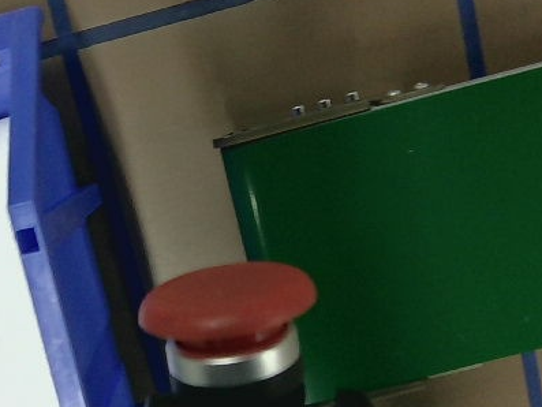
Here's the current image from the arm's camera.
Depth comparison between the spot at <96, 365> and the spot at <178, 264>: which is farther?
spot at <178, 264>
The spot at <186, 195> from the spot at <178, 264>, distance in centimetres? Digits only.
4.5
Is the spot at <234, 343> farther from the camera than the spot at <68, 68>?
No
